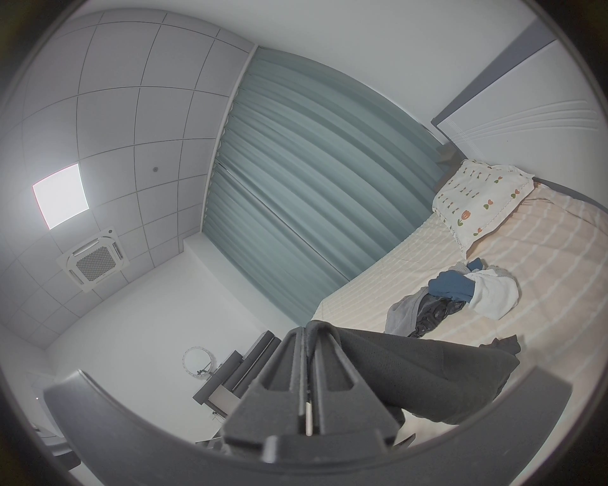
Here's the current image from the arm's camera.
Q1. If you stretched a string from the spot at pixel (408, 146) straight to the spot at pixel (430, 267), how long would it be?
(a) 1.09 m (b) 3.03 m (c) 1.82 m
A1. (a)

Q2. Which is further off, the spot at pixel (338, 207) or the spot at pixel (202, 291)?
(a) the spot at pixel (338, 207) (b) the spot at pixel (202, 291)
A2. (b)

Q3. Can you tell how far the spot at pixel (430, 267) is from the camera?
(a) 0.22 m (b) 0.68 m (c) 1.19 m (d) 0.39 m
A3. (b)

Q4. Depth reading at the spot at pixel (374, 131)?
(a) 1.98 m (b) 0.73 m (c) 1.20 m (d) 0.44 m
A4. (c)

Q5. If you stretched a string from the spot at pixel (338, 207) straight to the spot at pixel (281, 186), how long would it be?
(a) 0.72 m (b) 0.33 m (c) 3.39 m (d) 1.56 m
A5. (a)

